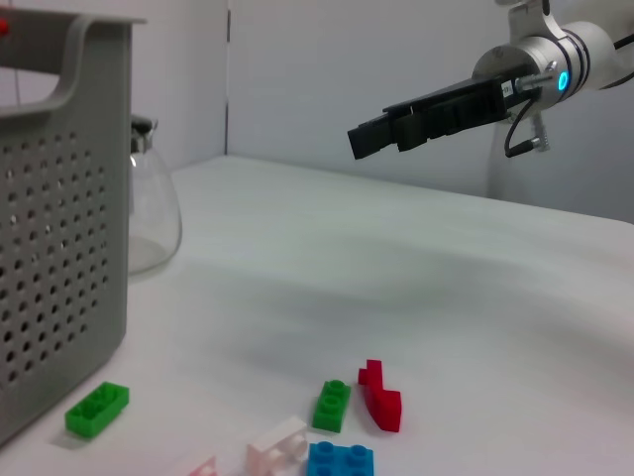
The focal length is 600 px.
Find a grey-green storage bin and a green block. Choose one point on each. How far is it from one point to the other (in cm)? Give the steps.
Grey-green storage bin: pixel (64, 144), depth ≈ 28.5 cm
Green block: pixel (95, 412), depth ≈ 31.0 cm
Gap in the image plane ≈ 13.3 cm
Depth gap = 31.0 - 28.5 = 2.5 cm
Straight-line distance = sqrt(gap in the image plane^2 + depth gap^2) = sqrt(13.3^2 + 2.5^2) = 13.5 cm
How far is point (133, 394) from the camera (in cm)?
34.0
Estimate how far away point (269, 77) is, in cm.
88.9
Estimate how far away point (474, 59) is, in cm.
80.5
